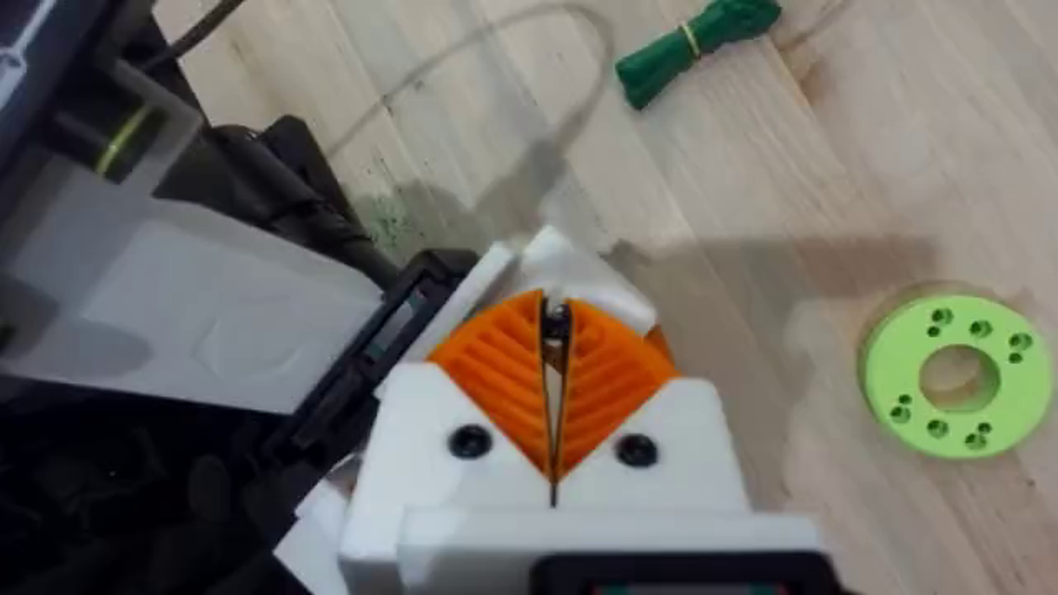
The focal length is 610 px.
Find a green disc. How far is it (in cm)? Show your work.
Pixel: (967, 430)
Edges: (955, 295), (955, 456)
Apparent size = 456 - 295 = 161 px
Real size: about 8.7 cm
Depth = focal length * real size / apparent size = 610 * 8.7 / 161 = 33.0 cm
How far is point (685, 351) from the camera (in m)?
0.377
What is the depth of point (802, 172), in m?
0.352
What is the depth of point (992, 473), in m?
0.338
